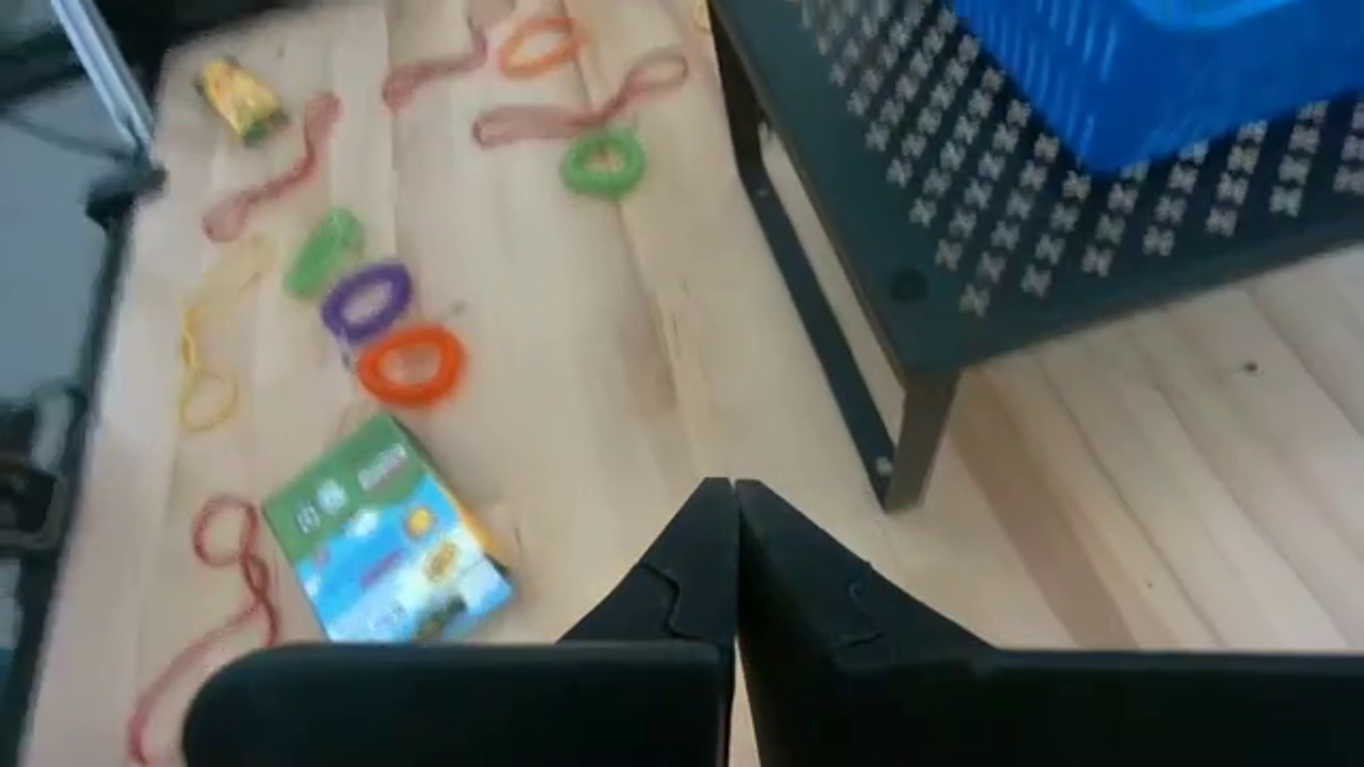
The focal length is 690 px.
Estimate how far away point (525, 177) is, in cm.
42.4
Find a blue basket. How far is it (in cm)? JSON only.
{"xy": [1143, 73], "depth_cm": 14.5}
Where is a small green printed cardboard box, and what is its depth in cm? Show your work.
Position in the image: (399, 574)
Opposite edges: (313, 604), (454, 497)
Size in pixels = sqrt((454 - 313)^2 + (604 - 497)^2) = 177 px
True size ≈ 7.3 cm
Depth = focal length * true size / size in pixels = 690 * 7.3 / 177 = 28.5 cm
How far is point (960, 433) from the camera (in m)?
0.298
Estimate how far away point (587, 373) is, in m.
0.350
